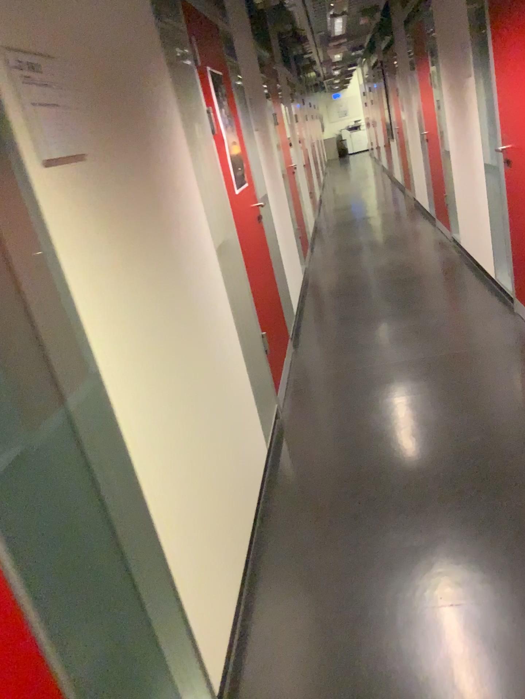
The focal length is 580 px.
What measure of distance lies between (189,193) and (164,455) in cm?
107

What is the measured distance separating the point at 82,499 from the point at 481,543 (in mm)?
1389

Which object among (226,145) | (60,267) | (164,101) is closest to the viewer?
(60,267)

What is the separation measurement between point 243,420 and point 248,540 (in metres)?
0.47

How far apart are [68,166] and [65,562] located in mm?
815

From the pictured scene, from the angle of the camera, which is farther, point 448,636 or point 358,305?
point 358,305

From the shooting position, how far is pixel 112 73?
1581 millimetres

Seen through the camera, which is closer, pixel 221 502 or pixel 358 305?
pixel 221 502

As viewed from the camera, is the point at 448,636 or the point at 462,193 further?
the point at 462,193

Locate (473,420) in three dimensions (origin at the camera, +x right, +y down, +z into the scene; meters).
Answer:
(0.99, 0.37, 2.70)

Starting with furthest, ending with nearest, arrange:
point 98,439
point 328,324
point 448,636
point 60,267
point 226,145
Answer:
point 328,324, point 226,145, point 448,636, point 98,439, point 60,267

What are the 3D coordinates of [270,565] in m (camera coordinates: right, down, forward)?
(0.03, 0.81, 2.11)

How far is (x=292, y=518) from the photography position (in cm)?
233

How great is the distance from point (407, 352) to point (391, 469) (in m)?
1.28

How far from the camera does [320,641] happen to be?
175cm

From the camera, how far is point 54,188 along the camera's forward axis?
1.17 metres

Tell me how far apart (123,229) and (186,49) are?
1.29 metres

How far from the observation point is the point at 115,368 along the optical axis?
1308 millimetres

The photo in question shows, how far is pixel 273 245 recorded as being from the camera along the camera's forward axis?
399 cm

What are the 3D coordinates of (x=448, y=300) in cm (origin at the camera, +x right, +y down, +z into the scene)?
(140, -31, 433)

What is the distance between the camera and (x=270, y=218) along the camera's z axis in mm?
4070

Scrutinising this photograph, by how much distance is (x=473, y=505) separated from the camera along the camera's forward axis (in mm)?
2156

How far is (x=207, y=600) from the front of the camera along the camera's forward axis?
1641 millimetres
